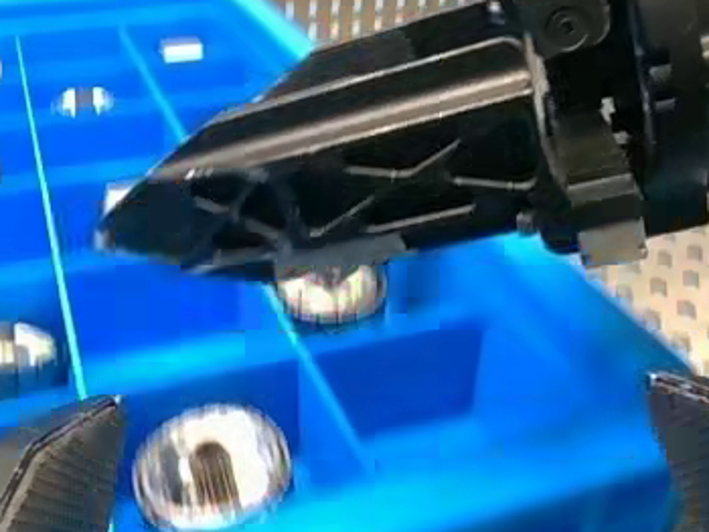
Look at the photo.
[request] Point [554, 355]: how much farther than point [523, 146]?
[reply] Looks like 0.060 m.
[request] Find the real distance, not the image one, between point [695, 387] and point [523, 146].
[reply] I get 0.044 m.
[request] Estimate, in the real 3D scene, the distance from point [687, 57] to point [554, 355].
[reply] Best guess: 0.082 m.
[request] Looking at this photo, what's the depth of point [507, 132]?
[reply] That's 0.120 m.
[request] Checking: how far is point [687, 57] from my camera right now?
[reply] Point [687, 57] sits about 0.117 m away.
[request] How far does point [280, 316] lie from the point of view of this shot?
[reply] The camera is 0.202 m from point [280, 316].
